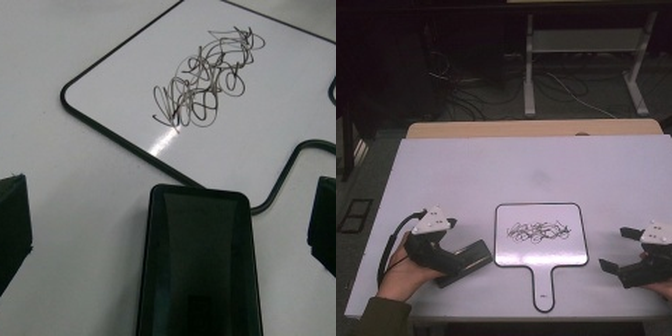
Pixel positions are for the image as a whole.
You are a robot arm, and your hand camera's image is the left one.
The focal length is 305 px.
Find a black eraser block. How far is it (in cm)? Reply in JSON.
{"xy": [201, 262], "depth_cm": 13.2}
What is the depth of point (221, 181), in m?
0.18
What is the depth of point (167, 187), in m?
0.15
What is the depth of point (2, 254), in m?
0.08
